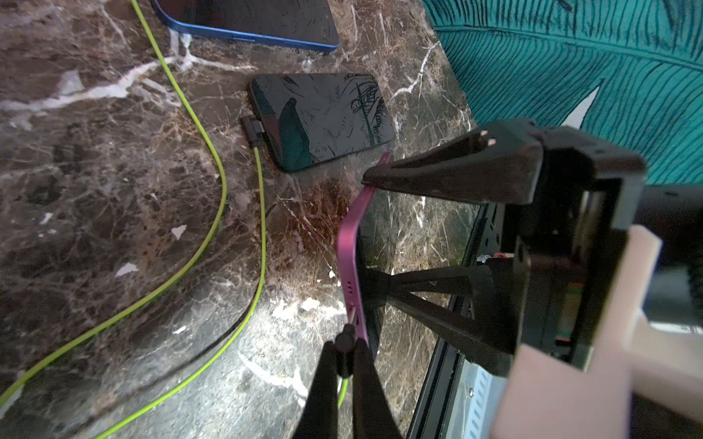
Input: What's the straight distance from the spot at pixel column 380, row 127 over to the spot at pixel column 337, row 134 in cm? Round it. Just the number.
Output: 6
Input: What's the camera's distance to the spot at pixel column 257, row 381 in cm? Round it. Just the number.
Output: 16
Input: how far the spot at pixel column 255, row 321 from the spot at pixel column 270, row 373
In cm, please. Round it. Just the number.
Output: 3
